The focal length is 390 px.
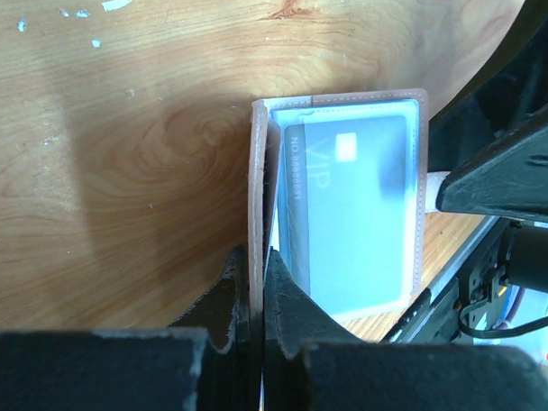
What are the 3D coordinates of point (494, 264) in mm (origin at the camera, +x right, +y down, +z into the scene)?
(211, 57, 377)

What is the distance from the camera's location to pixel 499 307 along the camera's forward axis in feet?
1.37

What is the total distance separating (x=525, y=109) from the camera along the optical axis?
191 millimetres

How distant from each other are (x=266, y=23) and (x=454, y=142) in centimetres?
10.7

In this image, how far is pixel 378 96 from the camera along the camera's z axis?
0.16 meters

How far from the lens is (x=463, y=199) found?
6.01 inches

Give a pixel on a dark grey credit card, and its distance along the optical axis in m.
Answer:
(345, 195), 0.161 m

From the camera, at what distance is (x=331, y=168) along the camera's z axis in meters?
0.16

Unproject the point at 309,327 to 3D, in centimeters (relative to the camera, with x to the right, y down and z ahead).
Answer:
(0.7, 2.4, 7.8)

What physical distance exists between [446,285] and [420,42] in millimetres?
194

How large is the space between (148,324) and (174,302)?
0.01m

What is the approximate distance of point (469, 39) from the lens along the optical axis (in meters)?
0.28

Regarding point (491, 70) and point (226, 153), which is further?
point (491, 70)

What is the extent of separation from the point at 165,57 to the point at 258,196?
0.05 meters

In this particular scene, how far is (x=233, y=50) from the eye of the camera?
140 millimetres

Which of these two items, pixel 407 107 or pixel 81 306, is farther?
pixel 407 107

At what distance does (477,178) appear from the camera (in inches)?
5.88

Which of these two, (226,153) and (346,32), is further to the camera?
(346,32)
